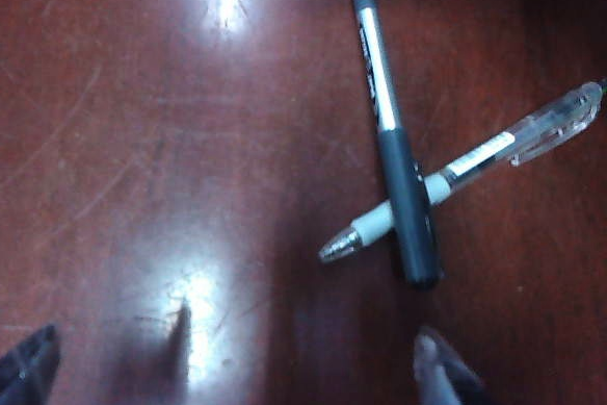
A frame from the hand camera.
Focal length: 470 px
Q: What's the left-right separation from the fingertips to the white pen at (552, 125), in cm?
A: 11.8 right
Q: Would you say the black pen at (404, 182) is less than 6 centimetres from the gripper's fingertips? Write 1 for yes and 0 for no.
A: 0
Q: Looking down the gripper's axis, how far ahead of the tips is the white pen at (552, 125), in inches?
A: 4.4
